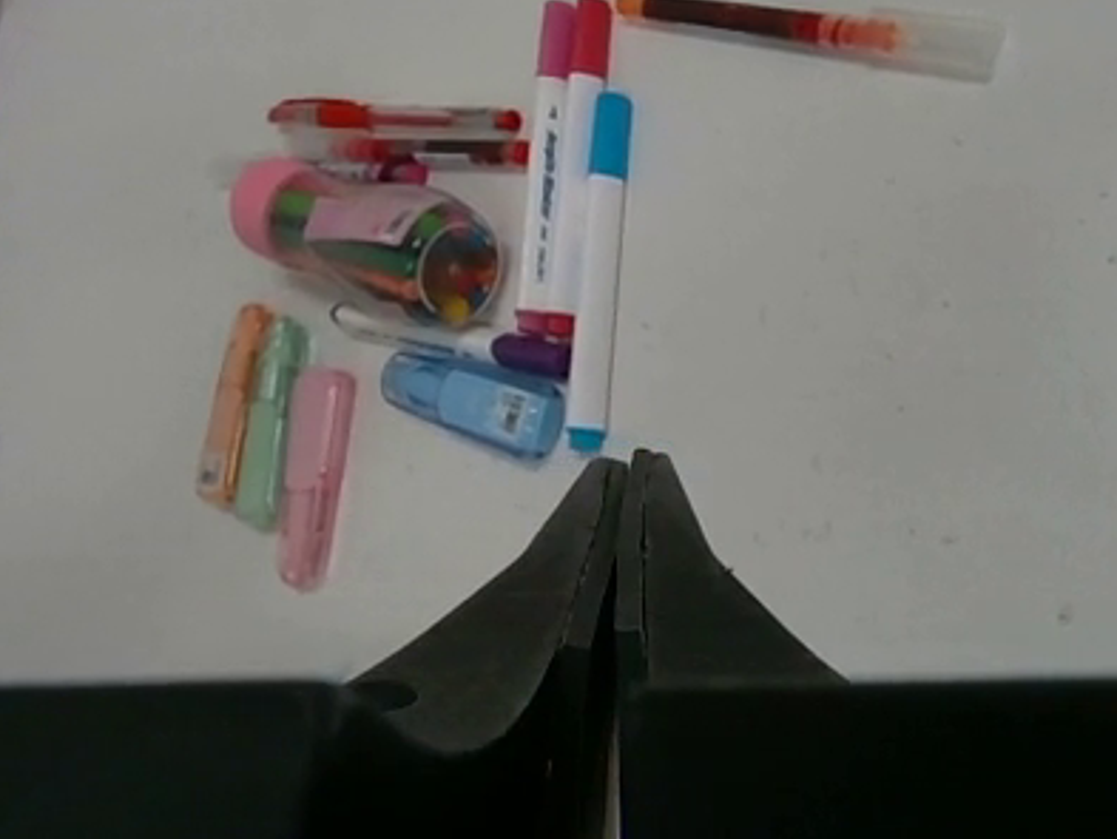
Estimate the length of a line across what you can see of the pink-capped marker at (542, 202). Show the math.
Real size ≈ 12.1 cm
Opposite edges: (531, 334), (560, 2)
Size in the image = √((560 - 531)² + (334 - 2)²) = 333 px
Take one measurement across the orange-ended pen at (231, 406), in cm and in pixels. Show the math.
Real size ≈ 8.4 cm
Opposite edges: (211, 502), (253, 305)
Size in the image = √((253 - 211)² + (502 - 305)²) = 201 px
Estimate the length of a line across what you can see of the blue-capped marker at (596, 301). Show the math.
Real size ≈ 12.4 cm
Opposite edges: (584, 453), (614, 91)
Size in the image = √((614 - 584)² + (453 - 91)²) = 363 px
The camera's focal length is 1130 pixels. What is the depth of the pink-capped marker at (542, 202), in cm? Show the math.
Depth = focal length × real size / size in the image = 1130 × 12.1 / 333 = 41.1 cm
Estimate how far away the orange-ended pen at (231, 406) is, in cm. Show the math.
Depth = focal length × real size / size in the image = 1130 × 8.4 / 201 = 47.2 cm
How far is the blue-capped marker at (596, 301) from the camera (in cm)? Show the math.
Depth = focal length × real size / size in the image = 1130 × 12.4 / 363 = 38.6 cm
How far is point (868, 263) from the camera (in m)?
0.327
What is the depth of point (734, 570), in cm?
33.2
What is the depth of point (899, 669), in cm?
29.8
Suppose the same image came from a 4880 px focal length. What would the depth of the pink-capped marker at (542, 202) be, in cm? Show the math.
Depth = focal length × real size / size in the image = 4880 × 12.1 / 333 = 177.3 cm
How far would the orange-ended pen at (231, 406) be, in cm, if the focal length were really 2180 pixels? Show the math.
Depth = focal length × real size / size in the image = 2180 × 8.4 / 201 = 91.1 cm
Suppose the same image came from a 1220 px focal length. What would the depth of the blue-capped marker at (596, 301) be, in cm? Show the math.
Depth = focal length × real size / size in the image = 1220 × 12.4 / 363 = 41.7 cm
